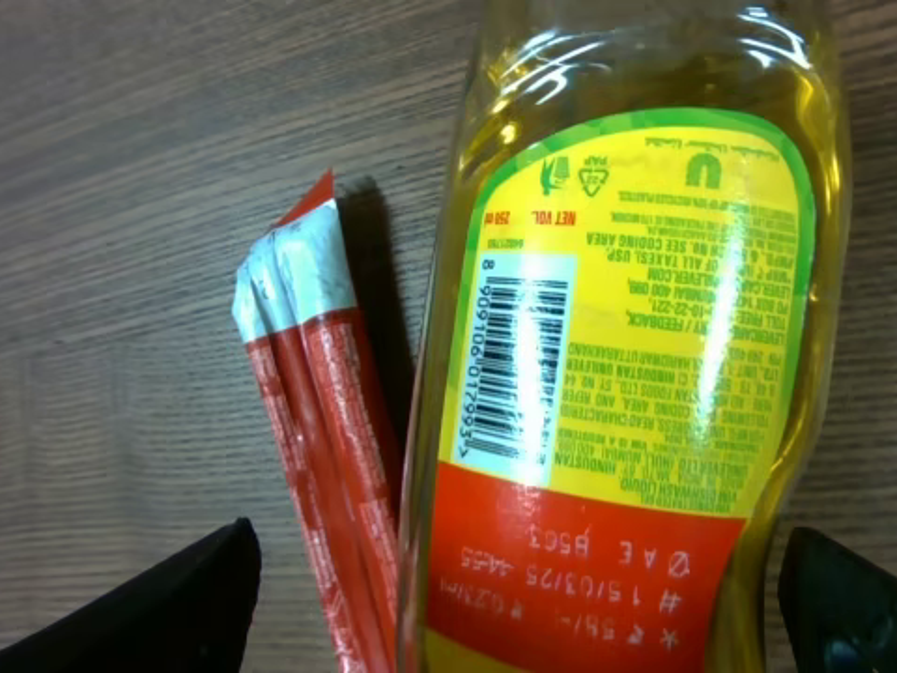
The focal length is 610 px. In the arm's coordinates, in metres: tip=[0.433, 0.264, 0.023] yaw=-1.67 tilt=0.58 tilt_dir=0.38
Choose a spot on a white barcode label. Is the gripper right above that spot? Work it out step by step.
White barcode label: at (514, 357)
Spot straight below the gripper: (518, 557)
Gap right in the picture ≈ 0.003 m
Gap up in the picture ≈ 0.030 m
Picture right, in the arm's axes = (cos(yaw), sin(yaw)) = (cos(-1.67), sin(-1.67)) = (-0.099, -0.995)
Picture up, in the arm's axes = (-sin(yaw), cos(yaw)) = (0.995, -0.099)
Move = gap right * picture right + gap up * picture up = 0.003 * (-0.099, -0.995) + 0.030 * (0.995, -0.099) = (0.030, -0.006) m
Goal = tip + move = (0.433, 0.264) + (0.030, -0.006) = (0.463, 0.258) m
Distance to move = sqrt(0.030^2 + (-0.006)^2) = 0.031 m
Lined up (within 0.02 m)? 0.031 >= 0.02, so no
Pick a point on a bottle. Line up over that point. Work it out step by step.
Bottle: at (640, 255)
Spot straight below the gripper: (518, 557)
Gap right in the picture ≈ 0.021 m
Gap up in the picture ≈ 0.044 m
Picture right, in the arm's axes = (cos(yaw), sin(yaw)) = (cos(-1.67), sin(-1.67)) = (-0.099, -0.995)
Picture up, in the arm's axes = (-sin(yaw), cos(yaw)) = (0.995, -0.099)
Move = gap right * picture right + gap up * picture up = 0.021 * (-0.099, -0.995) + 0.044 * (0.995, -0.099) = (0.042, -0.025) m
Goal = tip + move = (0.433, 0.264) + (0.042, -0.025) = (0.475, 0.239) m
Distance to move = sqrt(0.042^2 + (-0.025)^2) = 0.049 m
Lined up to begin with (within 0.02 m)? 0.049 >= 0.02, so no
